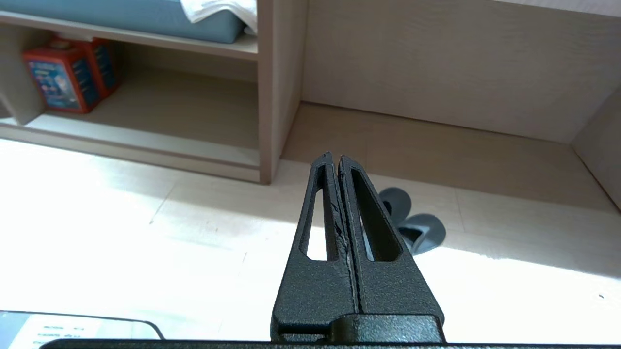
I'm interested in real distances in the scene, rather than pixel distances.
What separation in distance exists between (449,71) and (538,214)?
59.0cm

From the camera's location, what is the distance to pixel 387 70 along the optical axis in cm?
122.2

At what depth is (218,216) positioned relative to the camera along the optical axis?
89.6cm

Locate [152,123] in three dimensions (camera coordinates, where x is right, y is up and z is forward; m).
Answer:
(-0.542, 0.172, 1.054)

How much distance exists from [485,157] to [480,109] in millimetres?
213

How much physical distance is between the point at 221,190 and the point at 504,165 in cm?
102.6

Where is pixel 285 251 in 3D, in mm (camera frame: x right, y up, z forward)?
(-72, -203, 834)

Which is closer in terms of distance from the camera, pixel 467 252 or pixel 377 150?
pixel 467 252

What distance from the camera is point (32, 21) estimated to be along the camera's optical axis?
2.433ft

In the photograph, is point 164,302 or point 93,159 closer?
point 164,302

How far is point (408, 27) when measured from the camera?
3.630 ft

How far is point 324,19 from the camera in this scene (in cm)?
113.1

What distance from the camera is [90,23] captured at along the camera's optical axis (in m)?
0.75

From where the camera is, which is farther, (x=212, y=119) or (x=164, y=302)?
(x=212, y=119)

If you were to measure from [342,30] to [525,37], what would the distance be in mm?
627

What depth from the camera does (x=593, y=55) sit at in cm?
107.4

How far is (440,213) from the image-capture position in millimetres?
979

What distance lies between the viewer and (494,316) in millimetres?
756

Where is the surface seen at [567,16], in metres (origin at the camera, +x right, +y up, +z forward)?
(0.821, 0.510, 1.006)

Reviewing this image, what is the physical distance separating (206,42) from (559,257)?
111.6 centimetres

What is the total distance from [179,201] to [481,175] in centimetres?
102.1

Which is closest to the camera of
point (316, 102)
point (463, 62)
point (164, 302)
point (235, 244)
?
point (164, 302)

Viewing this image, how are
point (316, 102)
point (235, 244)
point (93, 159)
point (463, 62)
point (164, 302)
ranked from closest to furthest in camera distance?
point (164, 302) < point (235, 244) < point (93, 159) < point (463, 62) < point (316, 102)
